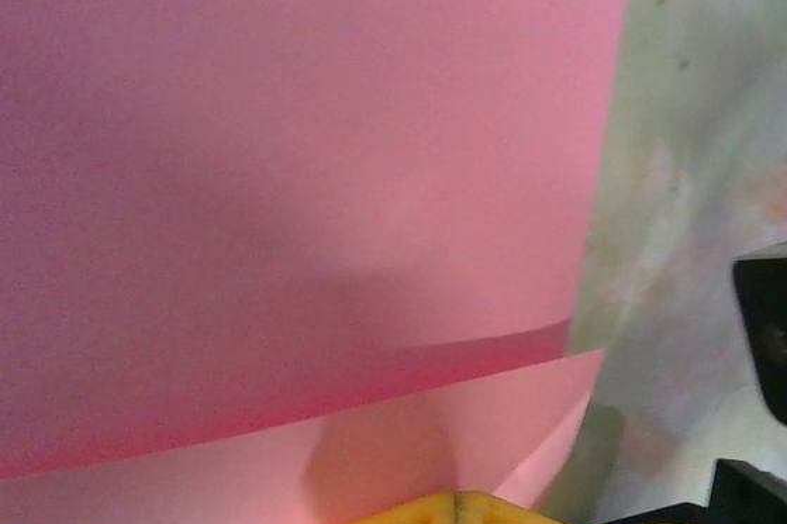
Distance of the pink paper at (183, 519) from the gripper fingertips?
The pink paper at (183, 519) is located 0.045 m from the end effector's fingertips.
